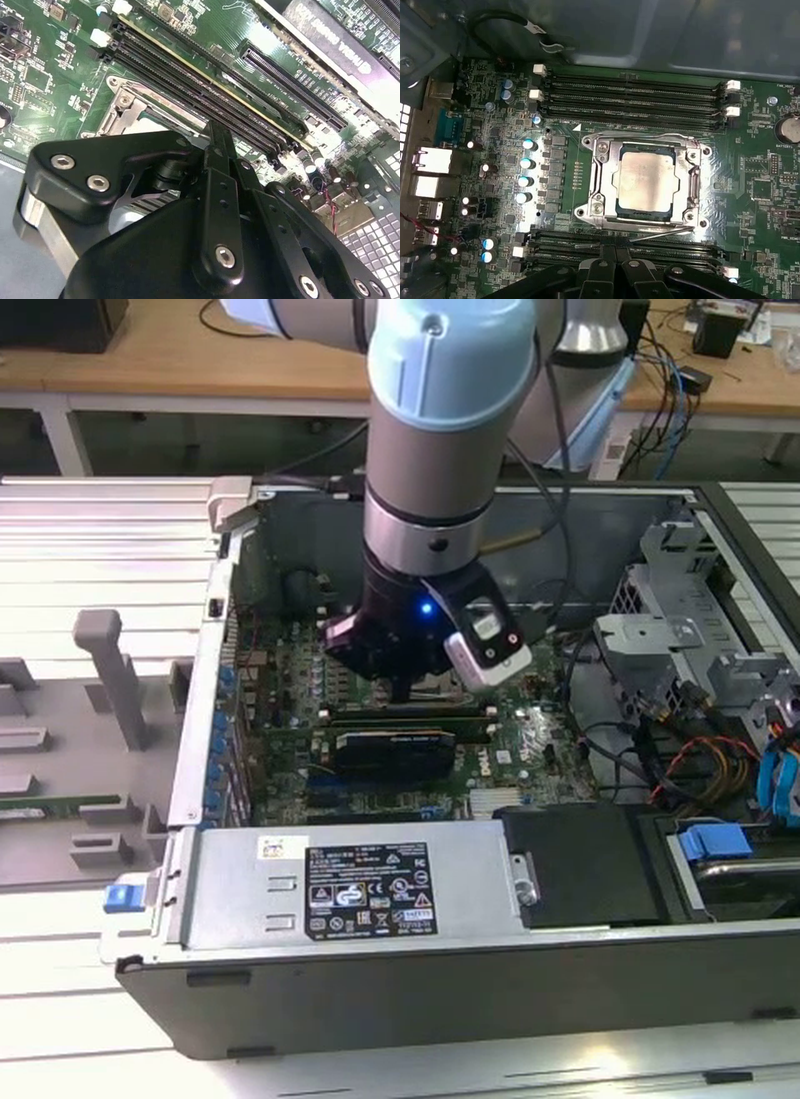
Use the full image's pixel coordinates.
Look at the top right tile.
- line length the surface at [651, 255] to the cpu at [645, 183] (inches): 2.2
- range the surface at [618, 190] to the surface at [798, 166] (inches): 5.8
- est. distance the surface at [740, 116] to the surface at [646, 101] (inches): 3.1
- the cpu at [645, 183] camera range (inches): 7.4
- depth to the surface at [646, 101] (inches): 8.0
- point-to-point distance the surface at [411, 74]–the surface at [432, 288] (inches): 5.8
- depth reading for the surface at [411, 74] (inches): 5.8
